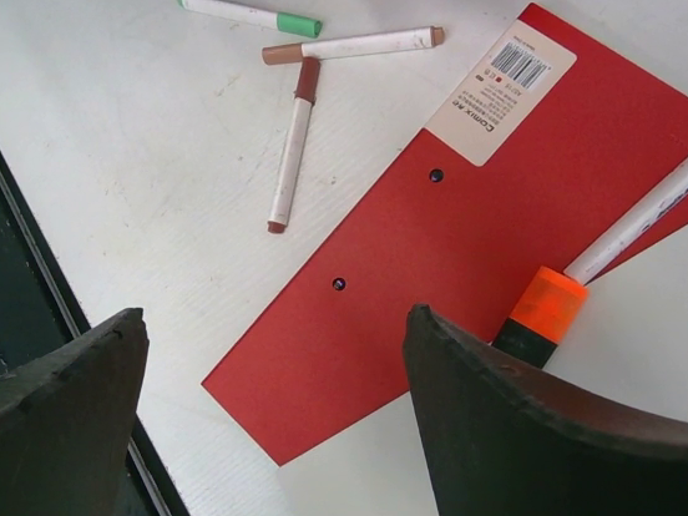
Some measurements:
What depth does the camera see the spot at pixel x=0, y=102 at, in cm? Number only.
45.0
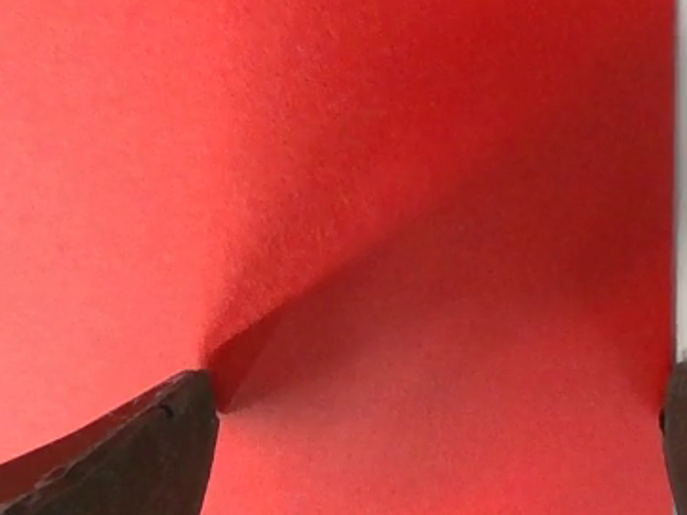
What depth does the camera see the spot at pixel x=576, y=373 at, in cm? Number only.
14.3
